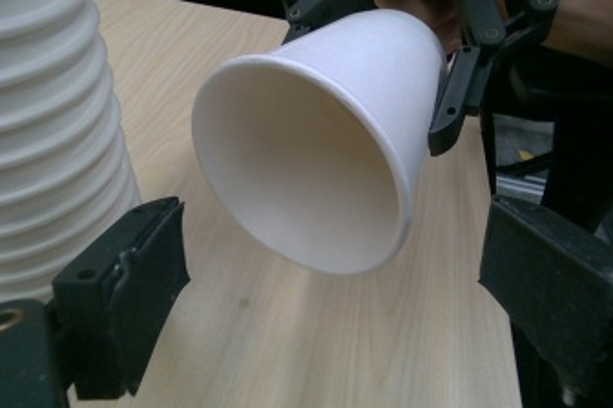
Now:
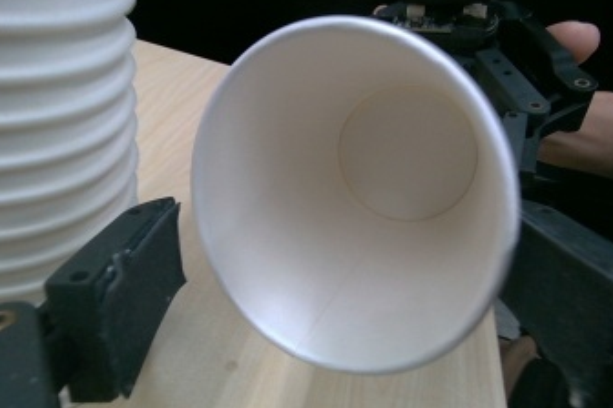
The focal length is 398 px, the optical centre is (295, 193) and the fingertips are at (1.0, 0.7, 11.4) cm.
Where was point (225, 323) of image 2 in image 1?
[234, 265]
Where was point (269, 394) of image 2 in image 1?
[283, 324]
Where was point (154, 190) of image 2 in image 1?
[147, 147]
